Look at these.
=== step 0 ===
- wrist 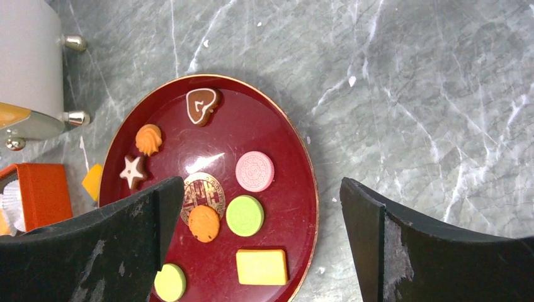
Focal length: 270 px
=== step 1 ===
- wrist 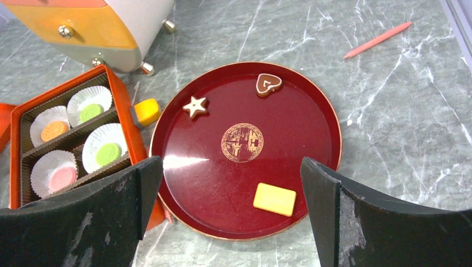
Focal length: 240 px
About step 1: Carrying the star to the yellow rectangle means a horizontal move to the right in the frame.
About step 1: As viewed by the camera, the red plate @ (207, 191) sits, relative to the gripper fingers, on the left.
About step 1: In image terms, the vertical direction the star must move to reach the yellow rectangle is down.
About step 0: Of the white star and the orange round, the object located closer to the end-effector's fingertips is the orange round.
